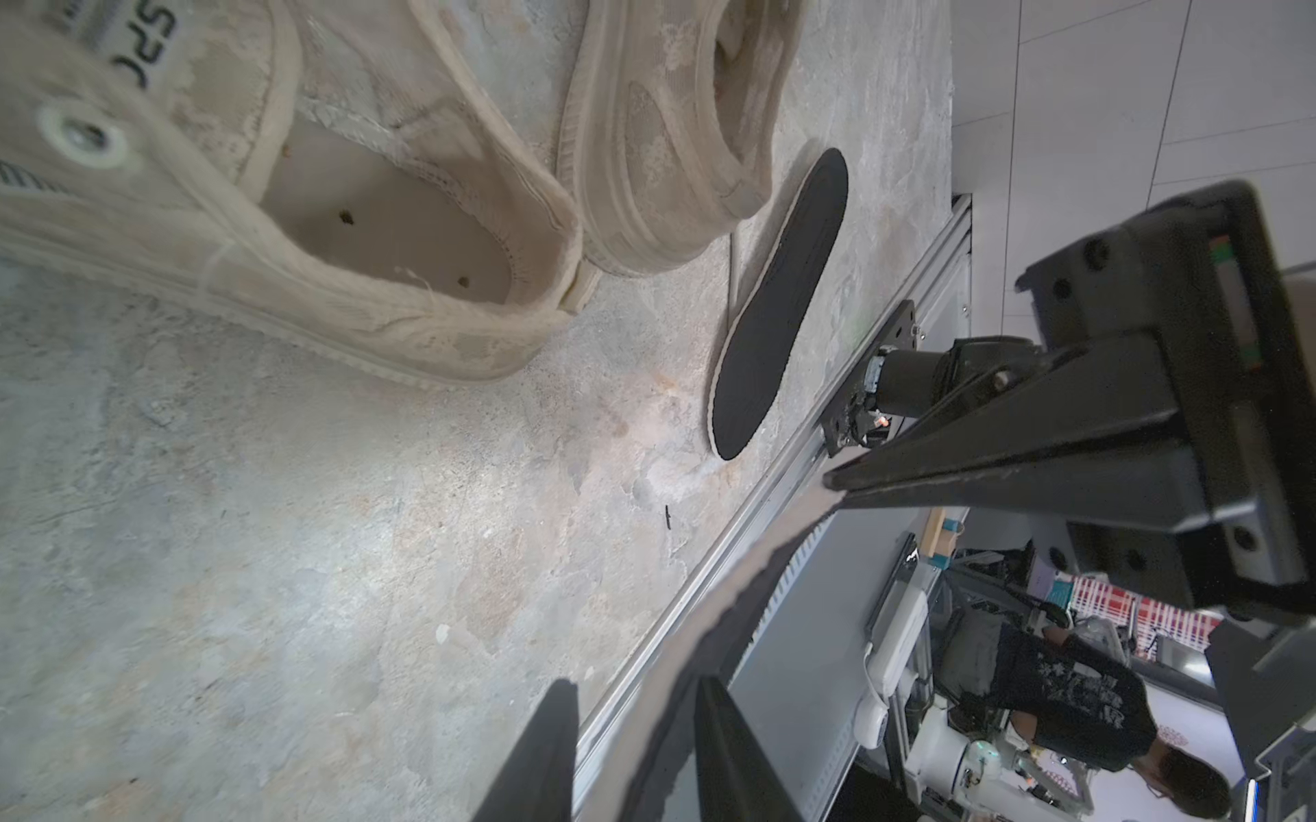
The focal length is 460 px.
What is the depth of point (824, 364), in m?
0.423
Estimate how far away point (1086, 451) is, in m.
0.131
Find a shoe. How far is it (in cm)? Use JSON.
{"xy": [665, 146], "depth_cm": 17.7}
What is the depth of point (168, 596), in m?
0.151
